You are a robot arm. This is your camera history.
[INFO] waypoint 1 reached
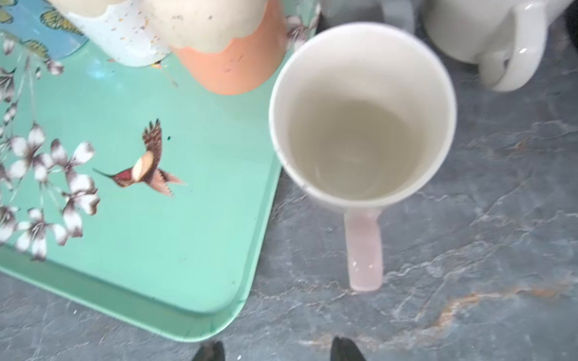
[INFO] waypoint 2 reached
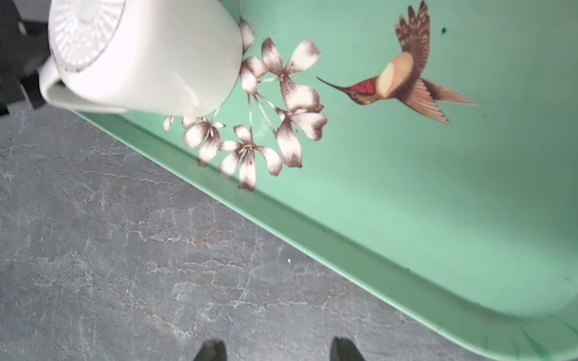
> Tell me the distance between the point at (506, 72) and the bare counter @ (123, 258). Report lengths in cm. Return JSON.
{"result_cm": 29.3}
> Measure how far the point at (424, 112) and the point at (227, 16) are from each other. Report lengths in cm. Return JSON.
{"result_cm": 14.0}
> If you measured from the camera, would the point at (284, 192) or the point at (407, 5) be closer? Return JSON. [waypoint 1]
{"result": "point at (407, 5)"}
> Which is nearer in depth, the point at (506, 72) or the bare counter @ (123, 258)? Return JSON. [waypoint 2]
{"result": "point at (506, 72)"}
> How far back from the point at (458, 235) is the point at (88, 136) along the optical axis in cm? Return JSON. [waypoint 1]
{"result_cm": 5.0}
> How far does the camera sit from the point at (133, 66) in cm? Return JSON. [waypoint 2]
{"result_cm": 16.3}
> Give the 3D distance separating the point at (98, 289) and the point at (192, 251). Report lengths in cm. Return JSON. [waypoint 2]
{"result_cm": 11.4}
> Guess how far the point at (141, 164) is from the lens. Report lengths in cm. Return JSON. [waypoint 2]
{"result_cm": 27.5}
